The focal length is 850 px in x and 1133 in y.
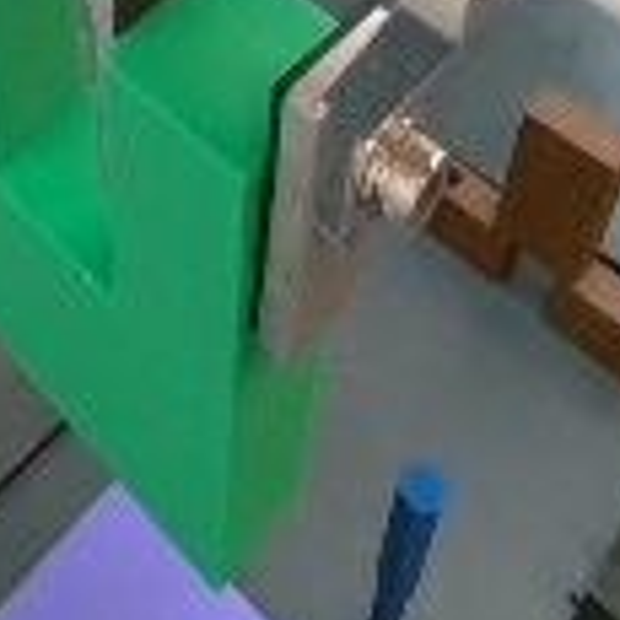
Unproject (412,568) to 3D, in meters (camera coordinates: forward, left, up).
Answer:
(0.403, -0.047, -0.091)

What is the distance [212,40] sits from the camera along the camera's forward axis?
134 mm

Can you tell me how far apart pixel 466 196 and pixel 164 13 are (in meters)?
0.492

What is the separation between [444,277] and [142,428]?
450 millimetres

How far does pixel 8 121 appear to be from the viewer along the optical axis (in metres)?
0.177

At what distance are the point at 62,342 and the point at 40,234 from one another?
0.024 metres

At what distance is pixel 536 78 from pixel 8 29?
543 mm

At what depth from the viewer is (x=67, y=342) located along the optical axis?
0.187 meters

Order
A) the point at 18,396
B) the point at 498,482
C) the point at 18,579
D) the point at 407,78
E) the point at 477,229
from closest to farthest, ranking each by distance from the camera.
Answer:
the point at 407,78 < the point at 18,579 < the point at 18,396 < the point at 498,482 < the point at 477,229

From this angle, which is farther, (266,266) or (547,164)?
(547,164)

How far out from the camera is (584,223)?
1.803ft

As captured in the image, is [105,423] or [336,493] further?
[336,493]

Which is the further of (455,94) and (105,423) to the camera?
(455,94)

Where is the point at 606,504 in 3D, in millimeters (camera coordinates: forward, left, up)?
(518, -170, -86)

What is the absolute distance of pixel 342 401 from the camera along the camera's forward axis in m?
0.536

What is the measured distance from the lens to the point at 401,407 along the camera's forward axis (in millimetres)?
539

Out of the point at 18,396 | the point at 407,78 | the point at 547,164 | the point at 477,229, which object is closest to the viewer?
the point at 407,78

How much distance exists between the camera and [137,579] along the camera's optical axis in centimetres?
38.7

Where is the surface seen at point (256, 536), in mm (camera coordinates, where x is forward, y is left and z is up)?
(192, 12, -39)

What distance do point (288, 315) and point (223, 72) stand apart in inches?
1.17

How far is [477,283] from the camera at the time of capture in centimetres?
61.0

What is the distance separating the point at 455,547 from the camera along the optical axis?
1.600 feet

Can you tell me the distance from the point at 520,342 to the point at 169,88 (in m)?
0.484
